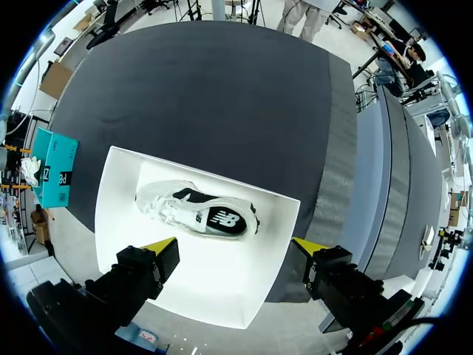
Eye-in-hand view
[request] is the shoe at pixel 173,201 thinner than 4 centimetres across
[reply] no
